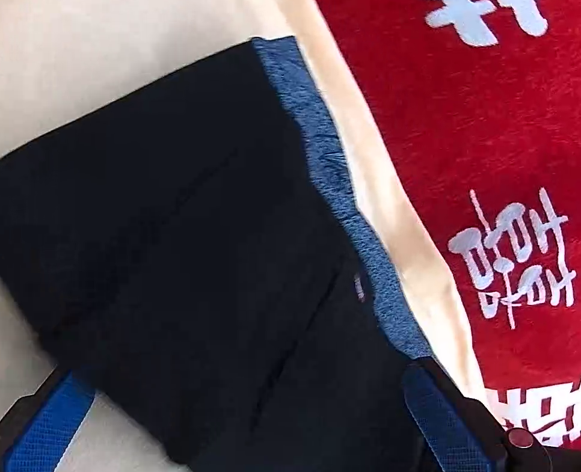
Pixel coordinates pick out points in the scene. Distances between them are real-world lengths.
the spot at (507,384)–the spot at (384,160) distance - 0.431 m
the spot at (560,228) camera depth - 0.319 m
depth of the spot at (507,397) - 0.501 m
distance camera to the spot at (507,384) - 0.475 m
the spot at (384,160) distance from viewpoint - 0.300 m
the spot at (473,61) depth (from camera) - 0.254 m
